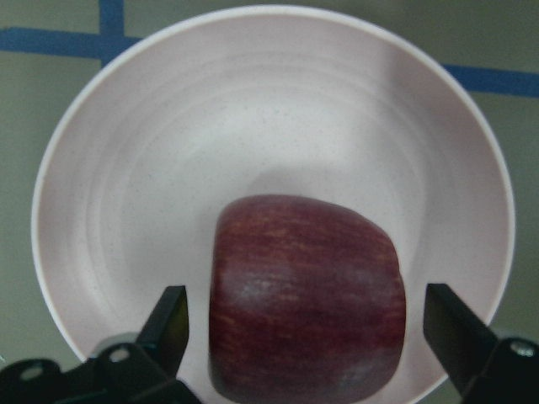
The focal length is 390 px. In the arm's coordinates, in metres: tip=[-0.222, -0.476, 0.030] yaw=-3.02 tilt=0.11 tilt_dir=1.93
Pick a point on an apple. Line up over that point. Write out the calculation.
Apple: pixel (307, 300)
Where the gripper would land: (304, 296)
Error right in the image ≈ -0.002 m
Error up in the image ≈ 0.023 m
Image right, in the arm's axes = (cos(yaw), sin(yaw)) = (cos(-3.02), sin(-3.02)) = (-0.993, -0.121)
Image up, in the arm's axes = (-sin(yaw), cos(yaw)) = (0.121, -0.993)
Move = error right × image right + error up × image up = -0.002 × (-0.993, -0.121) + 0.023 × (0.121, -0.993) = (0.005, -0.023) m
Goal = tip + move = (-0.222, -0.476) + (0.005, -0.023) = (-0.217, -0.499) m
Distance to move = √(0.005² + (-0.023)²) = 0.024 m
Lined up already (within 0.02 m)? 0.024 ≥ 0.02, so no
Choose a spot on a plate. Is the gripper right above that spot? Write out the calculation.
Plate: pixel (242, 101)
Where the gripper would land: (304, 296)
Error right in the image ≈ -0.024 m
Error up in the image ≈ 0.074 m
Image right, in the arm's axes = (cos(yaw), sin(yaw)) = (cos(-3.02), sin(-3.02)) = (-0.993, -0.121)
Image up, in the arm's axes = (-sin(yaw), cos(yaw)) = (0.121, -0.993)
Move = error right × image right + error up × image up = -0.024 × (-0.993, -0.121) + 0.074 × (0.121, -0.993) = (0.033, -0.071) m
Goal = tip + move = (-0.222, -0.476) + (0.033, -0.071) = (-0.189, -0.547) m
Distance to move = √(0.033² + (-0.071)²) = 0.078 m
Lined up (within 0.02 m)? 0.078 ≥ 0.02, so no
